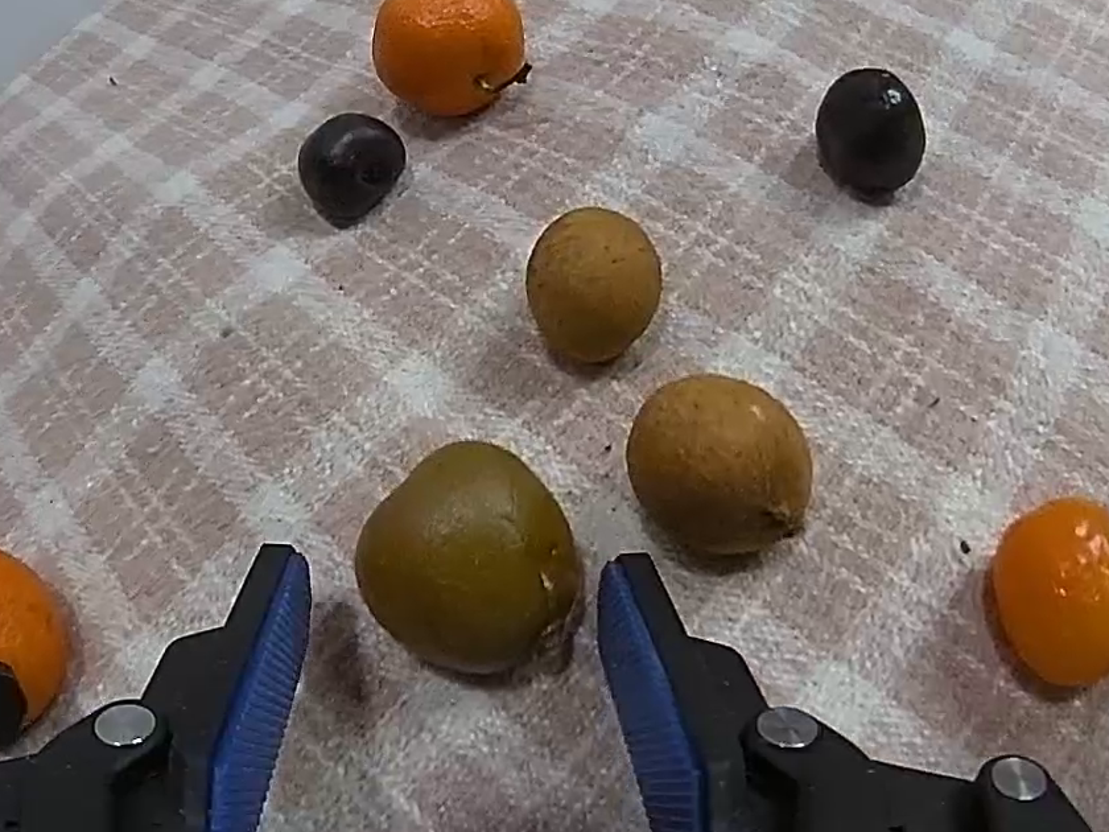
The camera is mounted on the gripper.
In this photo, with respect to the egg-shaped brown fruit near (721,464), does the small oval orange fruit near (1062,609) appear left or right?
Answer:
right
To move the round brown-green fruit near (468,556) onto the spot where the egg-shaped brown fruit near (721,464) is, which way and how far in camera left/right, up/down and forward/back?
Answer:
right 3.6 cm / up 1.2 cm / forward 0.1 cm
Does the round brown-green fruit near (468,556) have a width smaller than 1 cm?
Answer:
no
